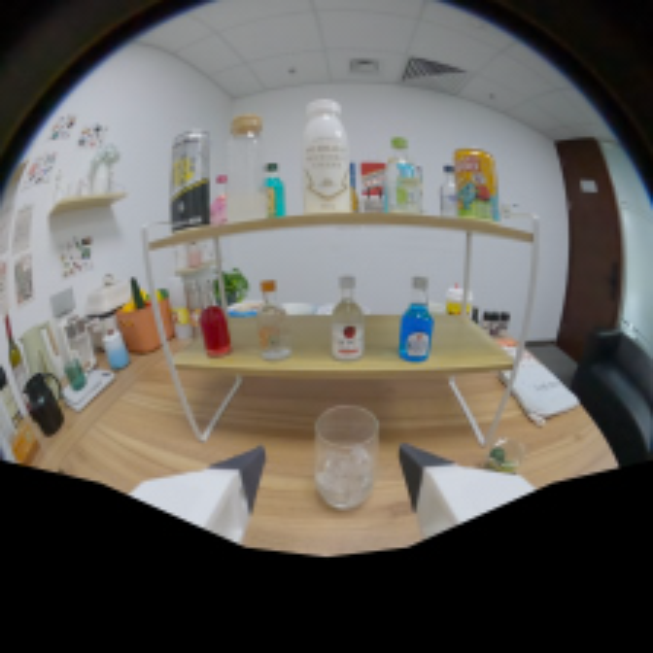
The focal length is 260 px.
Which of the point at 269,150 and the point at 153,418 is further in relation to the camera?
the point at 269,150

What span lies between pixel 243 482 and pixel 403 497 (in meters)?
0.272

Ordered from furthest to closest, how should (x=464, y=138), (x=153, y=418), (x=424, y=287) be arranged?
(x=464, y=138) > (x=153, y=418) > (x=424, y=287)

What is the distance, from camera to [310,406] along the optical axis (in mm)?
469

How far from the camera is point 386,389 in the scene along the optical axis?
50.9 centimetres

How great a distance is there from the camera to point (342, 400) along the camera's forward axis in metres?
0.483

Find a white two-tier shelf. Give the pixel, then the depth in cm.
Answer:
[383,360], 30.6 cm

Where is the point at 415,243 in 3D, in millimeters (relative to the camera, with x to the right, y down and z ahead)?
(726, -697, 1921)

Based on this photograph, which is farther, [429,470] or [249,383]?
[249,383]

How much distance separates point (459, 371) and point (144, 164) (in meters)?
1.542

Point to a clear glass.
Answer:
(345, 456)

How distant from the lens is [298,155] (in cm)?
172.5

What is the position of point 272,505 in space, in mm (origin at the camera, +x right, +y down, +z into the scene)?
(-70, 231, 266)

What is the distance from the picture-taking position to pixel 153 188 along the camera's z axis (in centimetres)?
96.8

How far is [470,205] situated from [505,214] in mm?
2266

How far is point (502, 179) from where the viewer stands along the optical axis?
1.585m

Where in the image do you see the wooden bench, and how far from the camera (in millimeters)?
(176, 438), 368 millimeters

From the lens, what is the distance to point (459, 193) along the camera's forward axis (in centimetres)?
23.6

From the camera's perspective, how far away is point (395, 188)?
233mm

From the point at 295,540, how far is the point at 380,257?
201.8 cm
